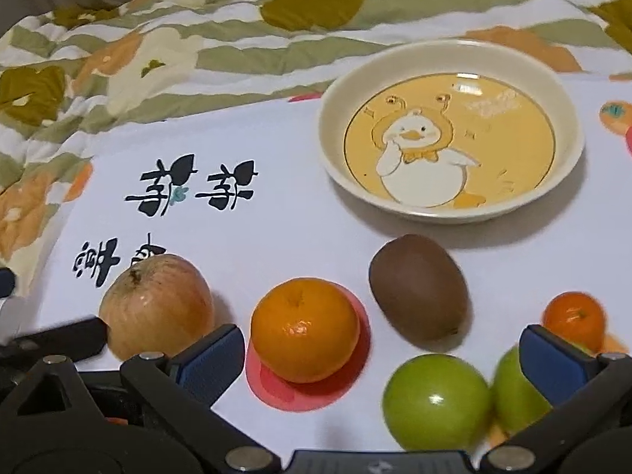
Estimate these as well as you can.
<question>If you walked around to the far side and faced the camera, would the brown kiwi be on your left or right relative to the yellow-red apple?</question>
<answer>left</answer>
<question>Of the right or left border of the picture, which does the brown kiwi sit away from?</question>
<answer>left</answer>
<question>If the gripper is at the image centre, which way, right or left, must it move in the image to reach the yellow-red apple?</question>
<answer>left</answer>
